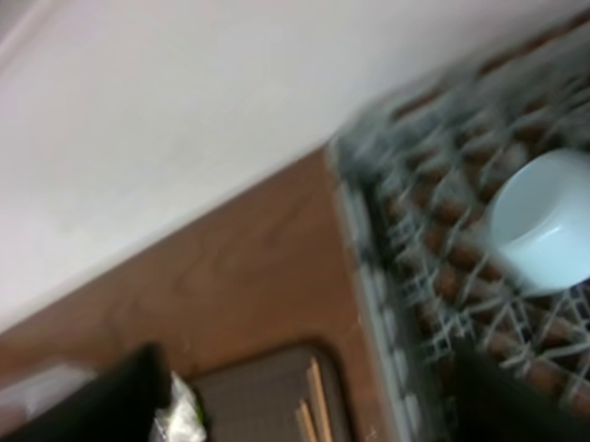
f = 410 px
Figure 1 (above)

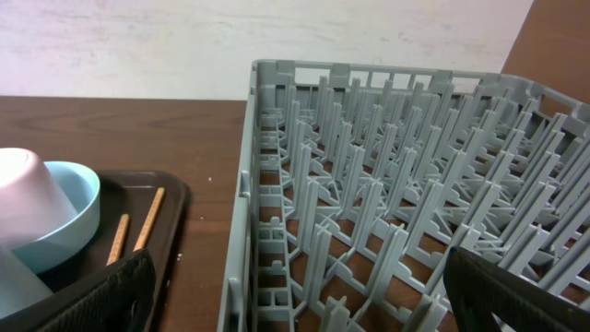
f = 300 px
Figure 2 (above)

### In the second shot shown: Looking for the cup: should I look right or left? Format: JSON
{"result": "left"}

